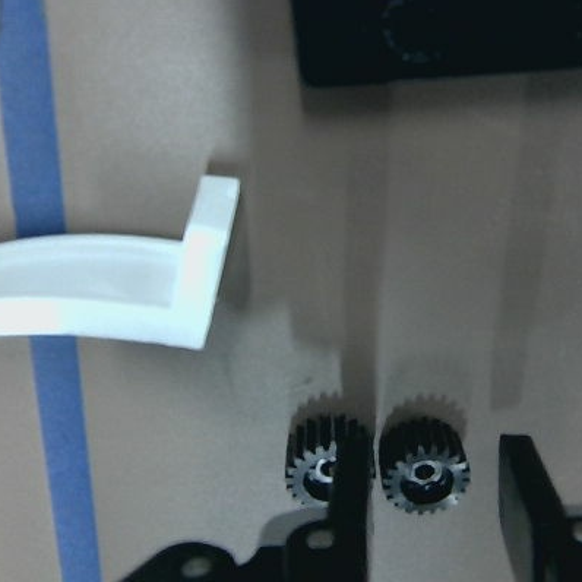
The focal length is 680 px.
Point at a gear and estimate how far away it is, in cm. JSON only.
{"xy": [423, 458], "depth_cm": 16.1}
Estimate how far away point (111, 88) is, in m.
0.13
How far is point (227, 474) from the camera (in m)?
0.17
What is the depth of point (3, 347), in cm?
15.0
